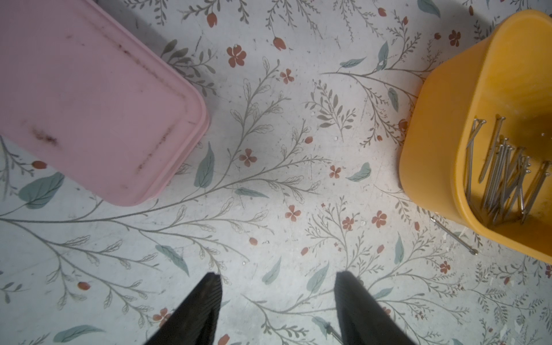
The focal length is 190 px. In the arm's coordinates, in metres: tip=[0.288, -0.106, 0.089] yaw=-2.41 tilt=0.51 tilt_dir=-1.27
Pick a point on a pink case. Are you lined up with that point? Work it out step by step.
Pink case: at (100, 109)
Where the gripper would land: (255, 232)
Error right in the image ~ -0.098 m
Error up in the image ~ 0.085 m
Image right, in the arm's axes = (cos(yaw), sin(yaw)) = (cos(-2.41), sin(-2.41)) = (-0.744, -0.668)
Image up, in the arm's axes = (-sin(yaw), cos(yaw)) = (0.668, -0.744)
Move = error right * image right + error up * image up = -0.098 * (-0.744, -0.668) + 0.085 * (0.668, -0.744) = (0.130, 0.002) m
New position = tip + move = (0.288, -0.106) + (0.130, 0.002) = (0.418, -0.104) m
Distance to move = sqrt(0.130**2 + 0.002**2) = 0.130 m
Lined up (within 0.02 m)? 0.130 >= 0.02, so no
